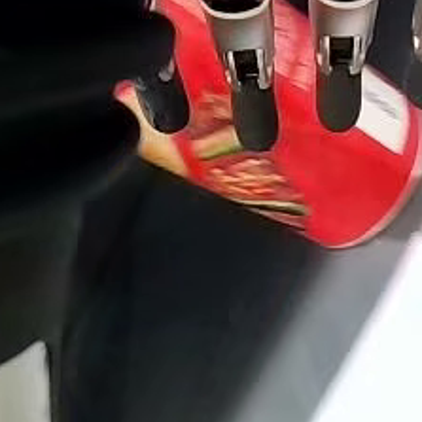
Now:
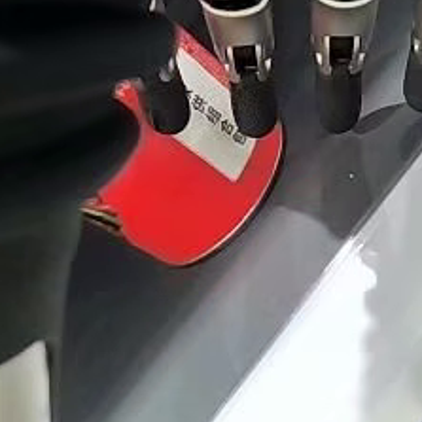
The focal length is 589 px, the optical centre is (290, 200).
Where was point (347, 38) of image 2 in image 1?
on the gripper
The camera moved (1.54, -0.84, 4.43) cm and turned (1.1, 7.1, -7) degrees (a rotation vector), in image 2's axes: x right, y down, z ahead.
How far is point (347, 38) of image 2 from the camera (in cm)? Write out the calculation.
In image 1: it moves with the camera, so can't triangulate
Estimated depth ≈ 13.5 cm
